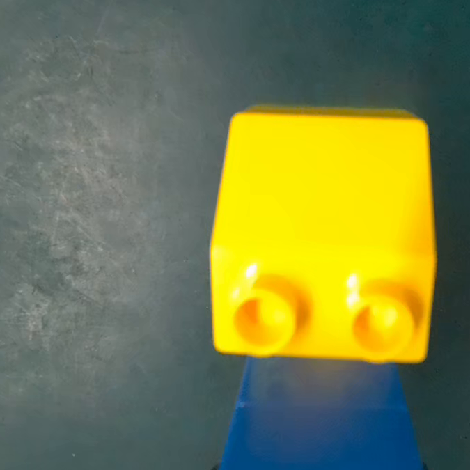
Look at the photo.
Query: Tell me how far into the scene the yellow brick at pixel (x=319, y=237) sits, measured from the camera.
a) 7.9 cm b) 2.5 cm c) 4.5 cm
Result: a)
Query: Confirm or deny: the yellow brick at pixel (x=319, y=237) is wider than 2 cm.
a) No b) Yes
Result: b)
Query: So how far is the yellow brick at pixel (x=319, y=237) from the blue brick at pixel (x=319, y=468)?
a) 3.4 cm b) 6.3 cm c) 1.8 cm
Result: a)
